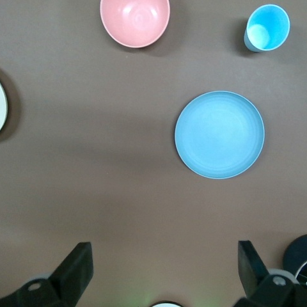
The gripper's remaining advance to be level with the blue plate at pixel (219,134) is 41.5cm.
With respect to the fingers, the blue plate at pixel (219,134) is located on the right.
